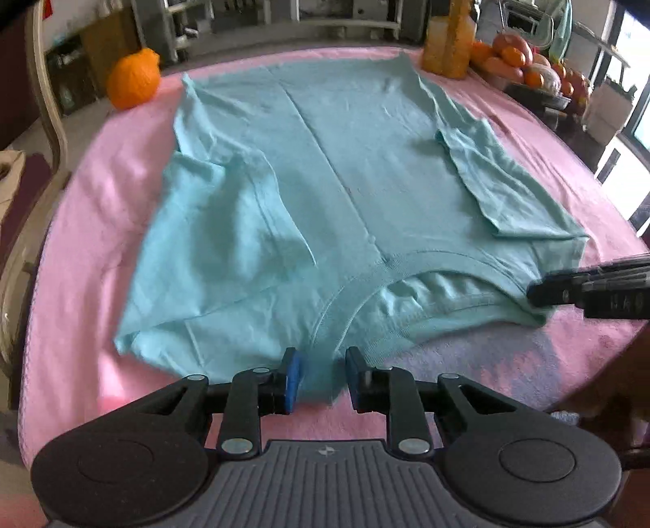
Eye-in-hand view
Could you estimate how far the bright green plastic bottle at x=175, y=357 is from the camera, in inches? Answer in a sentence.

This image doesn't seem to have a bright green plastic bottle in it.

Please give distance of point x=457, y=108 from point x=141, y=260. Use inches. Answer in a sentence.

Point x=457, y=108 and point x=141, y=260 are 16 inches apart.

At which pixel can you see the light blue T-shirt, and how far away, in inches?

x=345, y=171, 10 inches

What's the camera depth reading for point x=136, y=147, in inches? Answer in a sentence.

The z-distance from the camera to point x=136, y=147 is 11 inches.

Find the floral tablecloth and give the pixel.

This image doesn't seem to have a floral tablecloth in it.

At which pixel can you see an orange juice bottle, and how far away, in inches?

x=449, y=39, 14 inches

